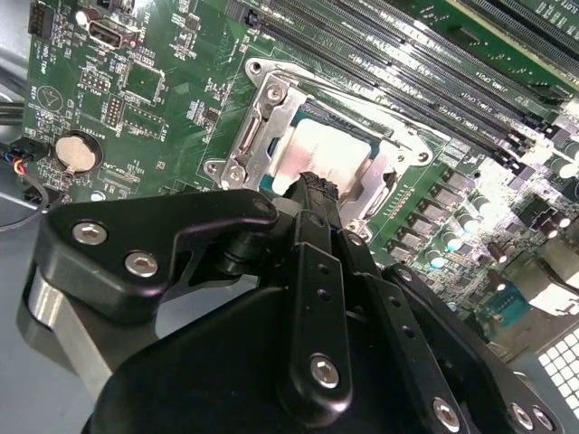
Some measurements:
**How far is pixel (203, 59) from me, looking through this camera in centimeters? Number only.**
16.2

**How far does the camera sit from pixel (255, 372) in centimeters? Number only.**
6.4

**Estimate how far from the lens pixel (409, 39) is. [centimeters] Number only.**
15.4

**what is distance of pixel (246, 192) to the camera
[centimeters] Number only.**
11.3

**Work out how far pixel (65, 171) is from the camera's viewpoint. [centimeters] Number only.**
18.8

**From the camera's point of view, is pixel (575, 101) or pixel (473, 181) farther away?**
pixel (473, 181)

